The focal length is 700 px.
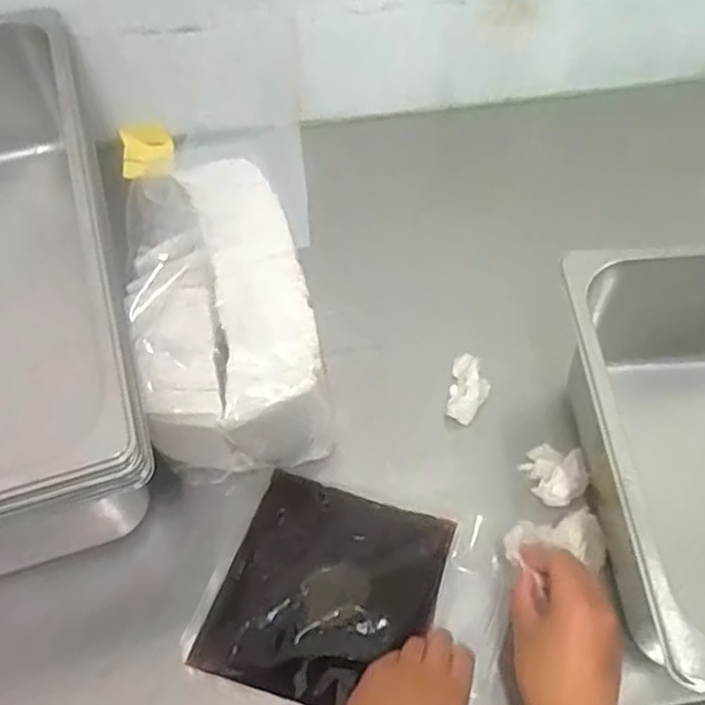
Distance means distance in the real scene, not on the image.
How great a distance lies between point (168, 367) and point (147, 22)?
438 millimetres

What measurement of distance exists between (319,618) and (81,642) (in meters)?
0.191

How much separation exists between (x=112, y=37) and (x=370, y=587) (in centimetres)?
62.7

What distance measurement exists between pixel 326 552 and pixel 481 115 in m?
0.622

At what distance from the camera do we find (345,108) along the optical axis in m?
0.873

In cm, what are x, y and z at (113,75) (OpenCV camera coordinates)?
(-27.3, -31.6, 80.4)

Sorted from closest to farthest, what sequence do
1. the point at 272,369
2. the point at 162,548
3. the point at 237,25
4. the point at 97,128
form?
the point at 272,369
the point at 162,548
the point at 237,25
the point at 97,128

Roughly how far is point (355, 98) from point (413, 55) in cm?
8.5

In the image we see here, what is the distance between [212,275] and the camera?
0.574 m

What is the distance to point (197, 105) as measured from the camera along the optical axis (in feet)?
2.786

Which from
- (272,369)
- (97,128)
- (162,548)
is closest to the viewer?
(272,369)

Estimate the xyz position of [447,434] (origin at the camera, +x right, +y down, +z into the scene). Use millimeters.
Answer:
(89, 76, 657)

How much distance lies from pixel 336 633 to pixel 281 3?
0.633 m

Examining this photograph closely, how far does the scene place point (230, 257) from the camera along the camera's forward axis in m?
0.586

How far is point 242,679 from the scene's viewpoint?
1.743 ft

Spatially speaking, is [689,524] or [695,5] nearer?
[689,524]

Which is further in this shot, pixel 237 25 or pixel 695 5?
pixel 695 5

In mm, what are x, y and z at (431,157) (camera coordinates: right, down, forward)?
(100, -247, 891)

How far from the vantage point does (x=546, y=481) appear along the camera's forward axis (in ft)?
1.984

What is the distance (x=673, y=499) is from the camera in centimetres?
63.6

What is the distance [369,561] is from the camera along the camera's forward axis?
56.3 cm

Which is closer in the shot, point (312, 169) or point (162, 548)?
point (162, 548)

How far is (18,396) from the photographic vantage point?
25.60 inches
